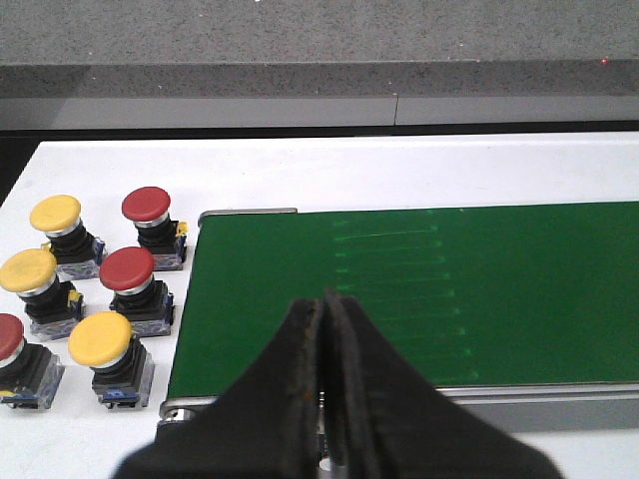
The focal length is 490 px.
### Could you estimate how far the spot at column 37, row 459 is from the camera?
It's roughly 33.3 cm from the lens.

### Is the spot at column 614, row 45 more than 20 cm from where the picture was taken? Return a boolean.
true

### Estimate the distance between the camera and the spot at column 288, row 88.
That's 52.4 cm.

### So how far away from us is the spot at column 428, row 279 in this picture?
It's 34.5 cm away.

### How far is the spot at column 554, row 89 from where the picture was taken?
I'd estimate 52.5 cm.

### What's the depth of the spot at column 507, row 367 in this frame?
I'd say 29.8 cm.

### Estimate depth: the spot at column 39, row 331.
It's roughly 38.4 cm from the lens.

